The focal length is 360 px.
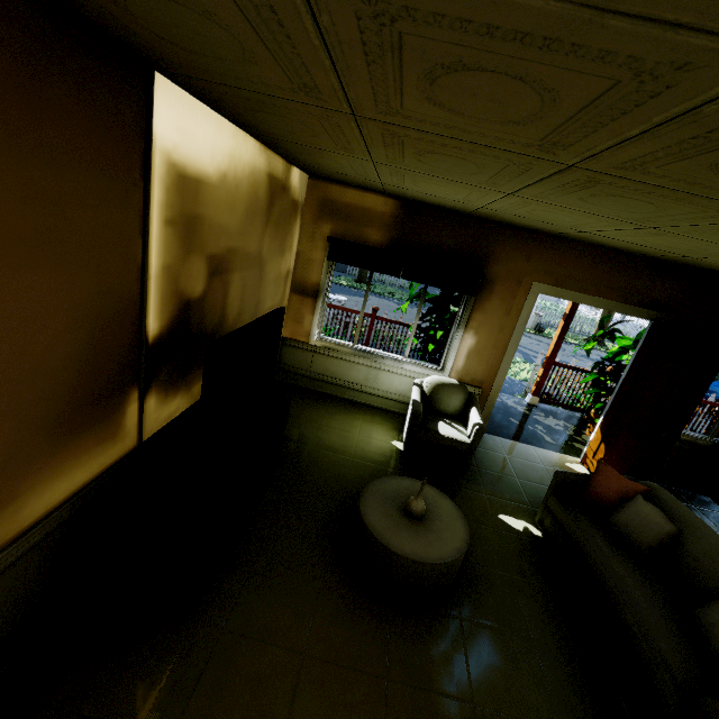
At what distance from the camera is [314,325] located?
500 cm

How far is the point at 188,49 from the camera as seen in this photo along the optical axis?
4.45ft

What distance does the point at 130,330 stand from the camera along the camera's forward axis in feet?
6.60

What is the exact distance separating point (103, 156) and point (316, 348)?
11.9 feet

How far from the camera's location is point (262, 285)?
3.84 metres

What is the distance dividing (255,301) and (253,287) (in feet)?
0.67

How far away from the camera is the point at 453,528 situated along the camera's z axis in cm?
280

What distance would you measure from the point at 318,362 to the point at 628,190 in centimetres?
399

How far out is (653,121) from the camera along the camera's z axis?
40.8 inches

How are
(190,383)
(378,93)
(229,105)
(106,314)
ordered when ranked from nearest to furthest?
(378,93)
(106,314)
(229,105)
(190,383)

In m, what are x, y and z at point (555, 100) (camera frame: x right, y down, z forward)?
(0.57, -0.76, 1.05)

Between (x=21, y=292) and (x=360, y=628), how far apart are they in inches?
99.5

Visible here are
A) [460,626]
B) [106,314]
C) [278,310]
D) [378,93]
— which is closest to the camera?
[378,93]

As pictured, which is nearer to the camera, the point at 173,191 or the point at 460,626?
the point at 173,191

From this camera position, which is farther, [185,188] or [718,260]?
[718,260]

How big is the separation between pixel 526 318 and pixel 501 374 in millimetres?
810

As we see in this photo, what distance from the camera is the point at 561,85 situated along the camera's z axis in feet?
3.17

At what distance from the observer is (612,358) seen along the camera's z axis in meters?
5.72

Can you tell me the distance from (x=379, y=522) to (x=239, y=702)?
125 centimetres

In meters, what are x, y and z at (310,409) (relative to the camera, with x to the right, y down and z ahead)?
(-0.65, 0.66, 4.78)

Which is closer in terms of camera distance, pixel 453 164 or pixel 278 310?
pixel 453 164

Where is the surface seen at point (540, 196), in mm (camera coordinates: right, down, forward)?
(1192, -1074, 2361)

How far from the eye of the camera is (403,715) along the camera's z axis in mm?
1925
